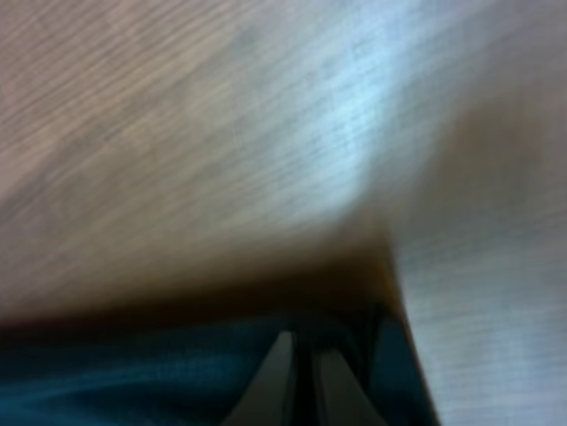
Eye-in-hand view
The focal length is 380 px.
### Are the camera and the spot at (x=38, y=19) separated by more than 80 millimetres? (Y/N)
Y

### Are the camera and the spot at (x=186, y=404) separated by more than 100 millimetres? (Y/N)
Y

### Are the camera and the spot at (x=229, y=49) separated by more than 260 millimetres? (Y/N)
N

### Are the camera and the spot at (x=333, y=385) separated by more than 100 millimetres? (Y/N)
N

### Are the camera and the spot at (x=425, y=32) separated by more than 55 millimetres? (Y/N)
Y

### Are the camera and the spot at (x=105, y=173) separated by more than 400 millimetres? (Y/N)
N

